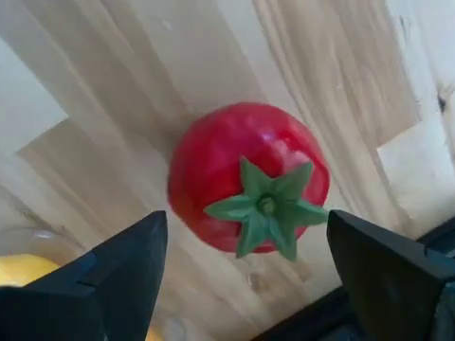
**Question:** What is the current distance between the fingertips and the tomato (centimeters)? Digits only.
**Answer:** 1.7

**Question:** Is the yellow lemon located at [12, 270] rightward of where the gripper currently is?
**Answer:** No.

**Question:** Along the approach direction, how far must the gripper still advance to reach the yellow lemon located at [12, 270] (centimeters)? Digits only.
**Answer:** 3.2

